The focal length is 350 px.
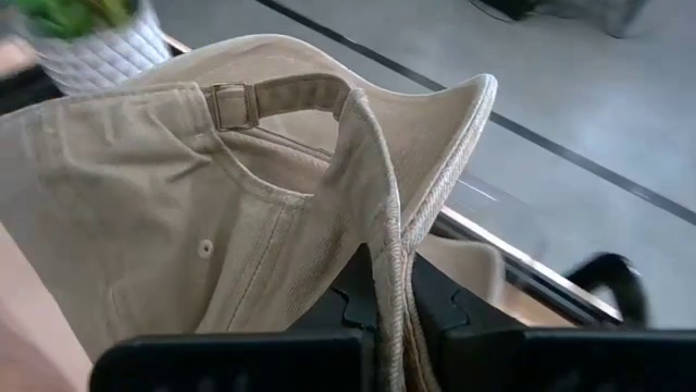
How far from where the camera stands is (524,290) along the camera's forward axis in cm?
36.8

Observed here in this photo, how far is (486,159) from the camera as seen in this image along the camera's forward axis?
165.2cm

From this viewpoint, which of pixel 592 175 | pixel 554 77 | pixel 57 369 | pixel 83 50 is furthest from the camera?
pixel 554 77

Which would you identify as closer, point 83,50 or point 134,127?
point 134,127

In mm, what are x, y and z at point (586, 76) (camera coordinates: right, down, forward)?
(1399, -738, 2115)

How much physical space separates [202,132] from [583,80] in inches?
98.47

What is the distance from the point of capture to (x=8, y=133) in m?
0.14

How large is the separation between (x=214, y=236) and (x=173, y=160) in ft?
0.12

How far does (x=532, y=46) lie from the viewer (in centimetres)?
228.3

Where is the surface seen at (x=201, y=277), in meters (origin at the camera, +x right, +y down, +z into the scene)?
(-0.067, 0.034, 0.153)

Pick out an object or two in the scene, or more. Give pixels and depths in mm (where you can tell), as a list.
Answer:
- curved brim [442,120]
- beige cap [387,245]: 87 mm

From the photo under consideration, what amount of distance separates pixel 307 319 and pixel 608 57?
9.451ft

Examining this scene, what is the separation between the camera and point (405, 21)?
2.39 m

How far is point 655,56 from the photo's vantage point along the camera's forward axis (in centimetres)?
227.8

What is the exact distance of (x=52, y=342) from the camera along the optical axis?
30.9cm

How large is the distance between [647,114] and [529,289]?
2208 millimetres

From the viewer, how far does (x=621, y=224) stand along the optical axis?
1485 mm

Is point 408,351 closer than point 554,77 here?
Yes
